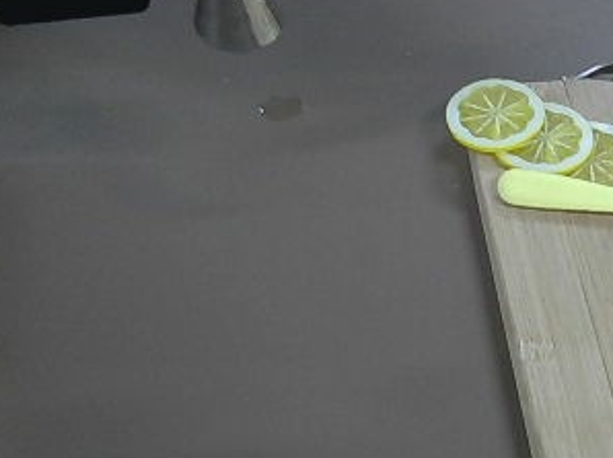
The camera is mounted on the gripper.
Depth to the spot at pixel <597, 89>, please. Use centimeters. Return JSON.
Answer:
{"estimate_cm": 56.1}
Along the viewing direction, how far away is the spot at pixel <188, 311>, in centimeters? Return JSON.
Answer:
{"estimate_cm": 50.5}
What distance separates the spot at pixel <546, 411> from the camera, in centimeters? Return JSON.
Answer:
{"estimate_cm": 43.7}
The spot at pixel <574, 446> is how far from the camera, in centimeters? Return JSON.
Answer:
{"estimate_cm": 42.5}
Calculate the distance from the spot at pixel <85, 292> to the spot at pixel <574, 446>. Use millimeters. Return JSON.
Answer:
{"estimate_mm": 262}
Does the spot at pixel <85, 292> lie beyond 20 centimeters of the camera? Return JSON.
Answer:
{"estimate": true}
